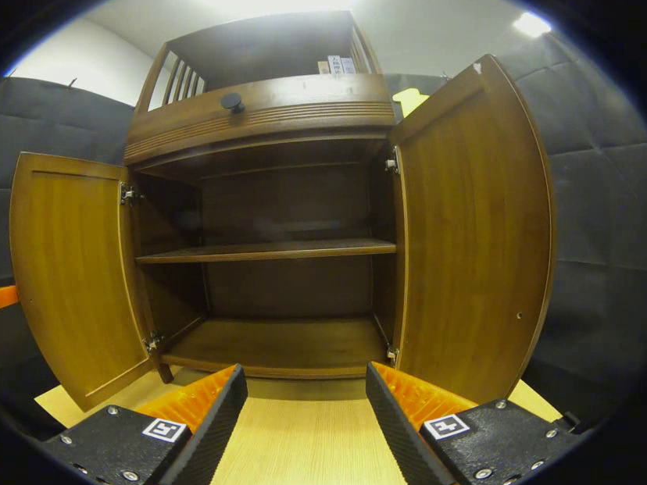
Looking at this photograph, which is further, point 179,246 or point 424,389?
point 179,246

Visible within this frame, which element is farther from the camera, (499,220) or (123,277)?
(123,277)

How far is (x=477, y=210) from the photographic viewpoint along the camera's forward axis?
216 mm

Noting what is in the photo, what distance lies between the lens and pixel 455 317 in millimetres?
260

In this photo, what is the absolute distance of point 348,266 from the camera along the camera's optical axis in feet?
2.417

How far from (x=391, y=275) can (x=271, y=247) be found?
25.2cm

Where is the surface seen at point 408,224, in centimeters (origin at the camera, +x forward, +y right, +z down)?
(40.3, 14.3, -3.5)

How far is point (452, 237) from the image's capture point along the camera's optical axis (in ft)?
0.889

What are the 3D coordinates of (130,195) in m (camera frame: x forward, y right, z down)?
(0.402, -0.399, -0.119)

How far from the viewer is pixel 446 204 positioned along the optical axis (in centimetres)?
27.5

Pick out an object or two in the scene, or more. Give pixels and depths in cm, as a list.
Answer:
- black knob (230, 101): 35.2 cm
- brown wooden shoe cabinet (273, 116): 39.1 cm

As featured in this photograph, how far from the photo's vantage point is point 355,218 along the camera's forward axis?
2.302 ft

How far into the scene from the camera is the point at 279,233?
71.4 cm

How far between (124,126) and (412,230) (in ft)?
4.566

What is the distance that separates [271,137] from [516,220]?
39.1 cm

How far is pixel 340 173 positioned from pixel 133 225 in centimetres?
55.5

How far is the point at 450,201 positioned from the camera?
0.267m

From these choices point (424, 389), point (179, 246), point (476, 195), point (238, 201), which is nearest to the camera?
point (424, 389)
